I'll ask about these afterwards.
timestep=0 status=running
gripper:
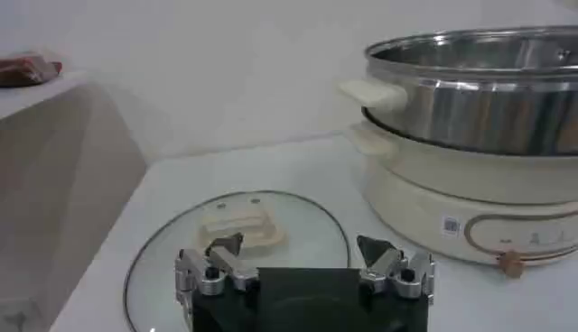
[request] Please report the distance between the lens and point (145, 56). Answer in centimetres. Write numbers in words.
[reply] fifty-eight centimetres
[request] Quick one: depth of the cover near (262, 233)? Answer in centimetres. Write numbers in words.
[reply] thirty-nine centimetres
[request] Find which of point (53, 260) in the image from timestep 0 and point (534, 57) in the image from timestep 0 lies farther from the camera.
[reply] point (53, 260) in the image from timestep 0
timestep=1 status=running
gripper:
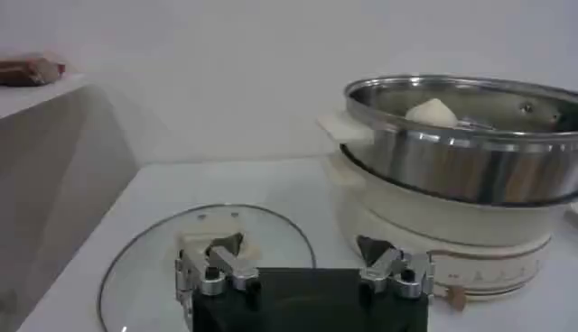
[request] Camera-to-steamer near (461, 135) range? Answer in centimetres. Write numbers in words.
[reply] twenty-six centimetres
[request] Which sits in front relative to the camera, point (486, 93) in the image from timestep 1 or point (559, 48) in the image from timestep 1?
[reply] point (486, 93) in the image from timestep 1
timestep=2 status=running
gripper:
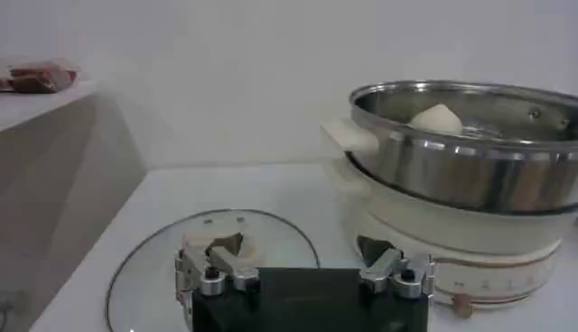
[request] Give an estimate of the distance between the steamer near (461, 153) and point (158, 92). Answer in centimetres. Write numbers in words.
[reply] sixty centimetres
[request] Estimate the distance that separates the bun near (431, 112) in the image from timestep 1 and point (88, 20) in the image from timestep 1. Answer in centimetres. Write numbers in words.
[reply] sixty-four centimetres
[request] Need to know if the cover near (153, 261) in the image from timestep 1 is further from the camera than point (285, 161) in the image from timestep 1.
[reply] no
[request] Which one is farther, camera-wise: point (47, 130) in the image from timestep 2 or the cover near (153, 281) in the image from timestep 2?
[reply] point (47, 130) in the image from timestep 2
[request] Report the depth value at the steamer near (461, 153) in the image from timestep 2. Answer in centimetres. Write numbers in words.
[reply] twenty-six centimetres
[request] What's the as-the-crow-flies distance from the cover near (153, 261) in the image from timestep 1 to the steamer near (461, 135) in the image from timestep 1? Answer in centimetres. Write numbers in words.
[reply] forty-one centimetres
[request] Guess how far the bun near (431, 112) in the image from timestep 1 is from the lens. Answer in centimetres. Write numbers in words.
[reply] forty-three centimetres
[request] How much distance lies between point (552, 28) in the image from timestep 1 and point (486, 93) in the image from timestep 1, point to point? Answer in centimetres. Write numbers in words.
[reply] thirty-four centimetres
